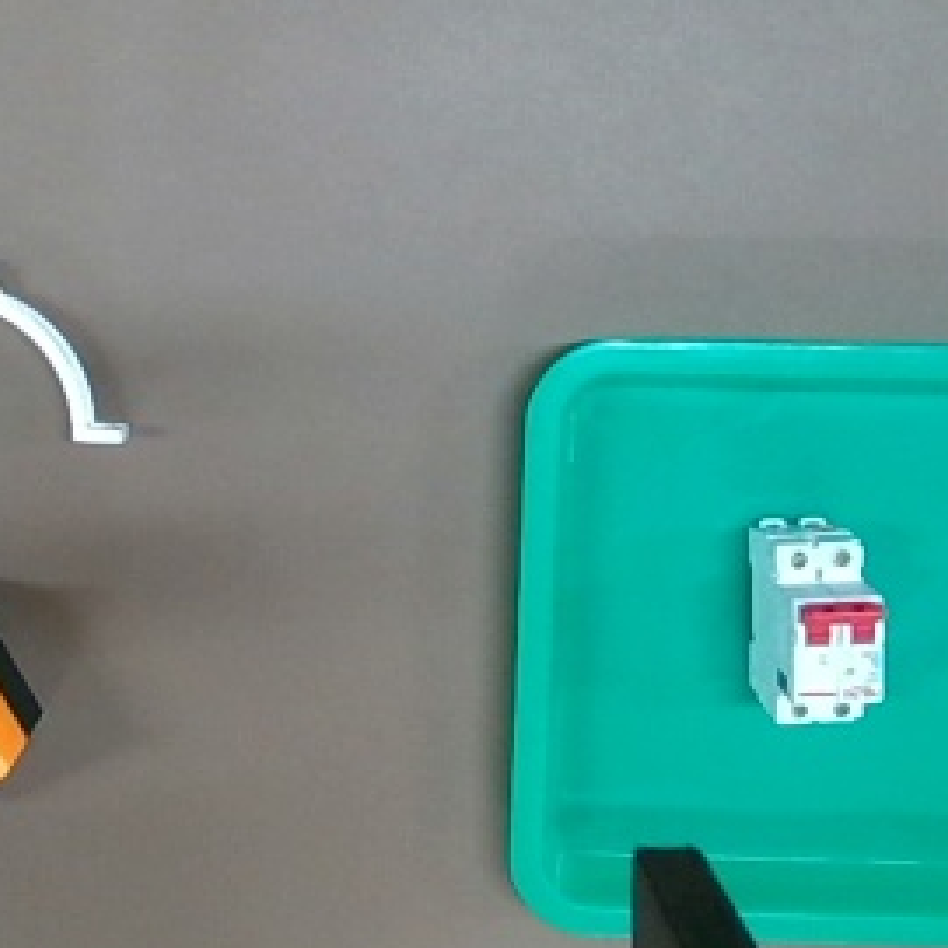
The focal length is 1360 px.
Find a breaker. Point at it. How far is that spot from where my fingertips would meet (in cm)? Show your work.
Where the fingertips would meet: at (233, 876), depth ≈ 16.4 cm
Breaker: at (816, 613), depth ≈ 52.3 cm
Ahead = object depth - fingertip depth = 52.3 - 16.4 = 35.9 cm
Right of the fingertips ≈ 20.2 cm
Down from the fingertips ≈ 3.0 cm
Distance = sqrt(ahead^2 + right^2 + down^2) = sqrt(35.9^2 + 20.2^2 + 3.0^2) = 41.3 cm
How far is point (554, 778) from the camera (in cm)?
60.4
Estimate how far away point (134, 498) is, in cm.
60.1
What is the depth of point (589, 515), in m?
0.592
